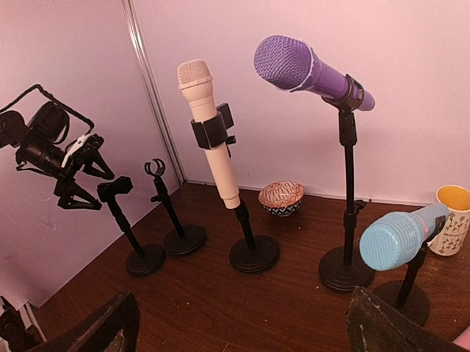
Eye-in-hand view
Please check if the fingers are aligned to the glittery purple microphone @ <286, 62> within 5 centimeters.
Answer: no
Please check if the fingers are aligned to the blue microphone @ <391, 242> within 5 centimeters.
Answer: no
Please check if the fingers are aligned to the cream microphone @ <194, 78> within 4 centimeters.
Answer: no
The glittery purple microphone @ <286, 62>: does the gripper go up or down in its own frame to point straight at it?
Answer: up
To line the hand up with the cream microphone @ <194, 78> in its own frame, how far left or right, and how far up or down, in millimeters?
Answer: left 60, up 78
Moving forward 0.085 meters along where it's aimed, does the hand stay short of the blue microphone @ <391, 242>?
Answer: no
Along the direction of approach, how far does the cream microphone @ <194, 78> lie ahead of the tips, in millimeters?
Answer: 269
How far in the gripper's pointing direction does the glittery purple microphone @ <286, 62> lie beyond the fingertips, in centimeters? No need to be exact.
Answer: 13
